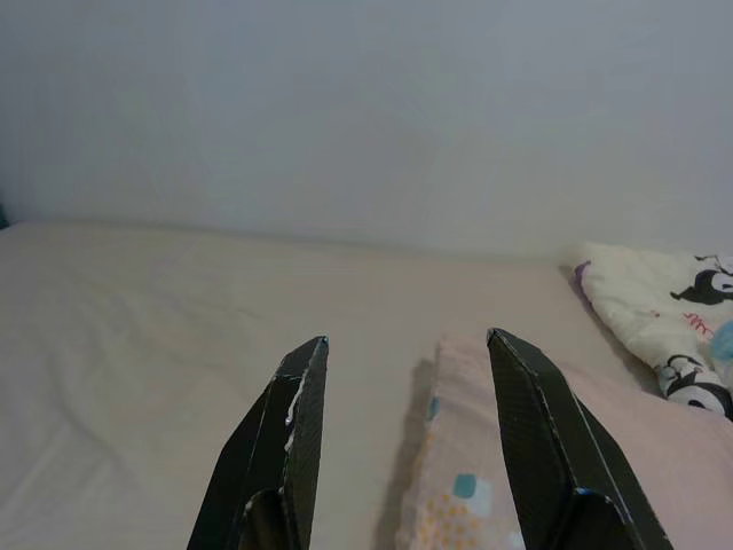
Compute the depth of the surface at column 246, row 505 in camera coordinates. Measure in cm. 6.6 centimetres.
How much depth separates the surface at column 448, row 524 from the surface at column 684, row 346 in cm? 33.9 centimetres.
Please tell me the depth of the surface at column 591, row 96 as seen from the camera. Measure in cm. 83.7 centimetres.
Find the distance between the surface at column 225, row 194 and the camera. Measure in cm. 95.1 centimetres.
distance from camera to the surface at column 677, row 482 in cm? 40.2 centimetres.
